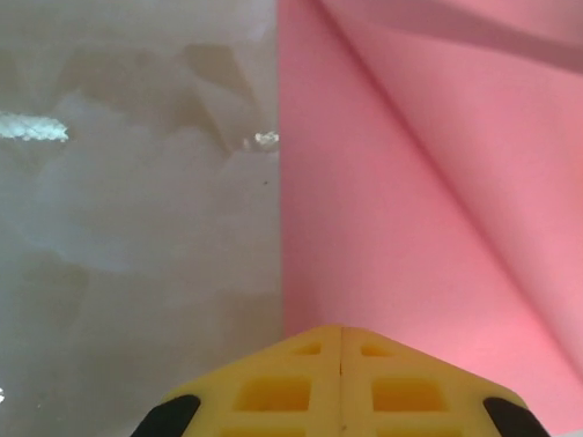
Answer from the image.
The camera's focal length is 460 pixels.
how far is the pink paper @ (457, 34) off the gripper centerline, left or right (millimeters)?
Maybe 26 mm to the right.
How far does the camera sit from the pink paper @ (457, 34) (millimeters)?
Roughly 102 mm.
